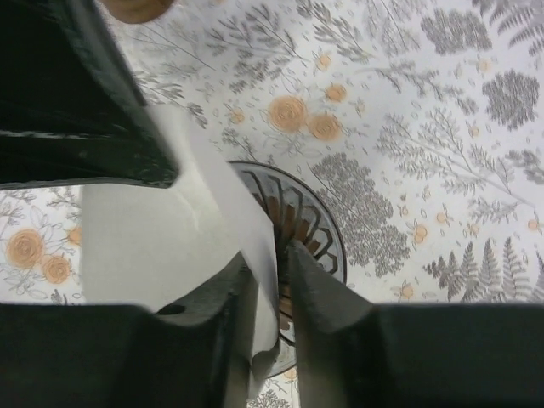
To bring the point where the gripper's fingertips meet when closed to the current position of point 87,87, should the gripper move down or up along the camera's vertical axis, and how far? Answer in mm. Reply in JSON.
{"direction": "up", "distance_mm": 57}

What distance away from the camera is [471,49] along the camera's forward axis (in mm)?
346

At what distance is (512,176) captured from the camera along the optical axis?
328mm

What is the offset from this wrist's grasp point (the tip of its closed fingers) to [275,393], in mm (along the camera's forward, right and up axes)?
(163, 2, -156)

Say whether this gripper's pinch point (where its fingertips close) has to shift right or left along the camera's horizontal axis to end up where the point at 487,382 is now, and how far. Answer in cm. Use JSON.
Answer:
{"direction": "right", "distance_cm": 2.0}

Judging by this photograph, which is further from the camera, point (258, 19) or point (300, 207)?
point (258, 19)

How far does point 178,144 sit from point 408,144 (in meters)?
0.261

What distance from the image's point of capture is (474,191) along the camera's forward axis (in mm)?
328

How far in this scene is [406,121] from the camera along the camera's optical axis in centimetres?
33.9

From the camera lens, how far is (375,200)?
331mm

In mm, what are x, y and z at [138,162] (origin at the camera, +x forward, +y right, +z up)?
(135, -56, 18)

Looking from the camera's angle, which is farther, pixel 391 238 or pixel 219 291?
pixel 391 238

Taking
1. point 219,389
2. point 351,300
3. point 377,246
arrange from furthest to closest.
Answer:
point 377,246, point 351,300, point 219,389

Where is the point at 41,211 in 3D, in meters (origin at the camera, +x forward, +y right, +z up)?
(0.343, -0.244, -0.004)

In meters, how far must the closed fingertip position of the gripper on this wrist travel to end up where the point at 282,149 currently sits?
0.207

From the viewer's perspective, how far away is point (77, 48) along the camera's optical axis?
92 mm

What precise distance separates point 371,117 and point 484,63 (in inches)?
5.24

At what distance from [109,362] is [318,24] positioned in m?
0.394

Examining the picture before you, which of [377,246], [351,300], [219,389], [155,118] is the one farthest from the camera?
[377,246]

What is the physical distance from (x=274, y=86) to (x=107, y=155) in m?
0.255

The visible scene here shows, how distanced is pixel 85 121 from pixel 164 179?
4.3 centimetres

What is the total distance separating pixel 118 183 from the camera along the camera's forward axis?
141 mm

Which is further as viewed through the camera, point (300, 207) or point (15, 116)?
point (300, 207)

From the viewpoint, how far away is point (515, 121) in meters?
0.335

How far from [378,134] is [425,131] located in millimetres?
48

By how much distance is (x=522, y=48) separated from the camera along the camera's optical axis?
34.4 cm

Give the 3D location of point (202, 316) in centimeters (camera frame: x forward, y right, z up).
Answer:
(7.0, -1.5, -2.3)
